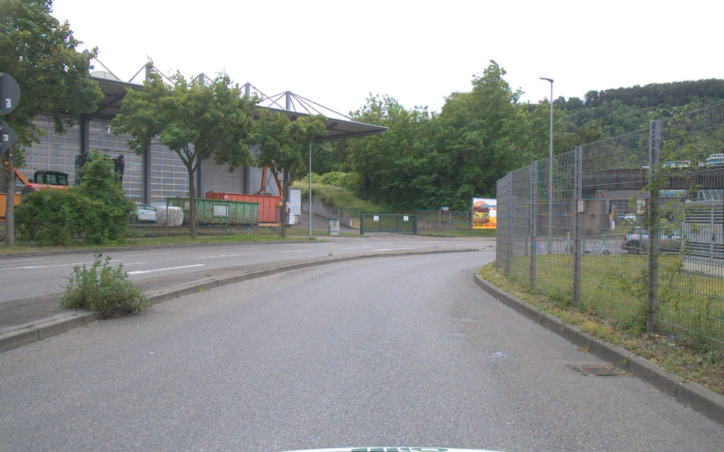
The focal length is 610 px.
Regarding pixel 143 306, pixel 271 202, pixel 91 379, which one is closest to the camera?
pixel 91 379

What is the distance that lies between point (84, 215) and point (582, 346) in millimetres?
25037

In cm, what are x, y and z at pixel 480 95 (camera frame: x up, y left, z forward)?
(1307, -1208, 6545)

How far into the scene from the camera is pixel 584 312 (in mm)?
9013

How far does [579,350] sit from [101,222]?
81.3 feet

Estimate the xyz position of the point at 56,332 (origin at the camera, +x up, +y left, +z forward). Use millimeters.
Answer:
(-1326, 3927, 7681)

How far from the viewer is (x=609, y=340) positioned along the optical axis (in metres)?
7.35

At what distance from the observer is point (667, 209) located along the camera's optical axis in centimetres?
707

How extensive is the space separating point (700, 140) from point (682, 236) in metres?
1.04

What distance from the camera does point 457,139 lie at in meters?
63.8

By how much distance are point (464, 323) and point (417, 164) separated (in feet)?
180

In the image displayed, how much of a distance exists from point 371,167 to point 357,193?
5.87 metres

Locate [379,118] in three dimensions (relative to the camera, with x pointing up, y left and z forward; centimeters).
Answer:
(1124, -132, 6900)

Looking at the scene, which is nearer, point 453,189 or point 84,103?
point 84,103

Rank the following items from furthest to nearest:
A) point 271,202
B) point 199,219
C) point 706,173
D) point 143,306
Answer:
point 271,202, point 199,219, point 143,306, point 706,173

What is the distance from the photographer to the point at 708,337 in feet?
20.2

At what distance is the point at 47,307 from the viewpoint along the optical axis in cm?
907

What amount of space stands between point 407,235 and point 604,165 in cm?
4362

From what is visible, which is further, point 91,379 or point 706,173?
point 706,173

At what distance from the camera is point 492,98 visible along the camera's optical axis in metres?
62.9

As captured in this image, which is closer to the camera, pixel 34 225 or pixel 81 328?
pixel 81 328

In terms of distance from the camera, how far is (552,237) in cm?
1120

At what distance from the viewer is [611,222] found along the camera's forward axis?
862 centimetres
